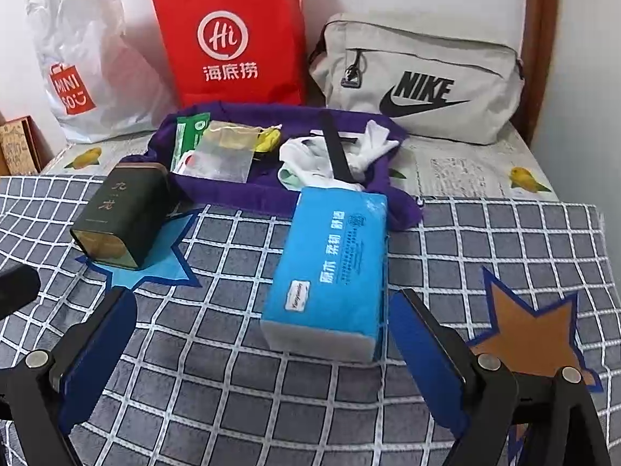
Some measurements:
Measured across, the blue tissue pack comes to 8.7 centimeters.
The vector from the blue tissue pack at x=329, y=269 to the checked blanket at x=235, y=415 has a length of 14.2 centimeters.
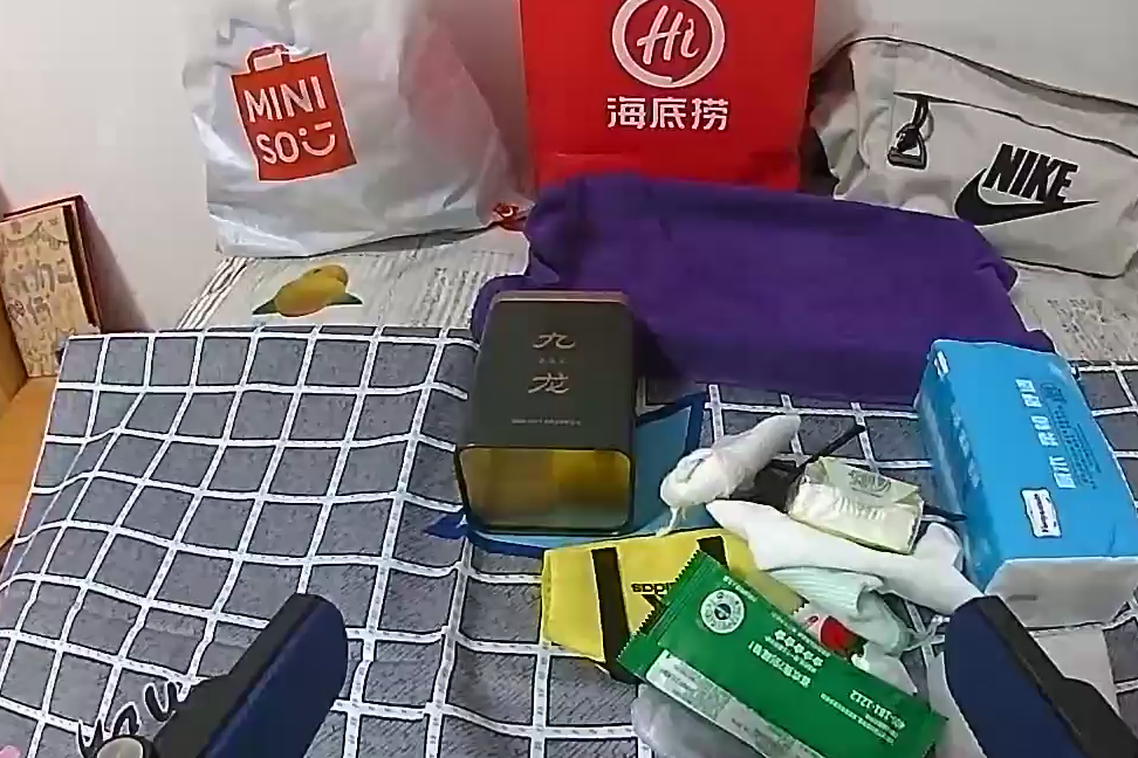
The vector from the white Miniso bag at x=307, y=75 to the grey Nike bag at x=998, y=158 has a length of 53.7 centimeters.
